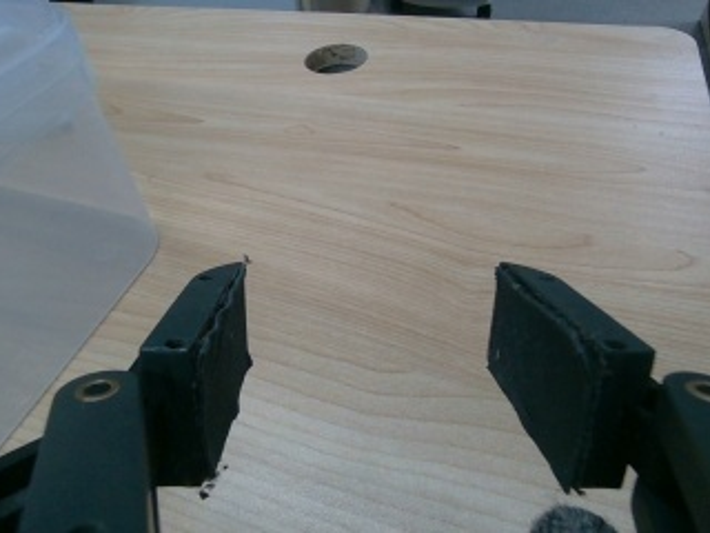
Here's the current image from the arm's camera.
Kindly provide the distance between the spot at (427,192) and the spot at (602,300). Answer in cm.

10.2 centimetres

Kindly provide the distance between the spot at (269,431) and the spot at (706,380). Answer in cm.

14.5 centimetres

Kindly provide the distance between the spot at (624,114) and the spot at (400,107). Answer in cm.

13.5 centimetres

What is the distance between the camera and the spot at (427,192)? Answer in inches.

10.4 inches

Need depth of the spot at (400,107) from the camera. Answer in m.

0.323 metres

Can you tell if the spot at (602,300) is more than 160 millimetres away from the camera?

Yes

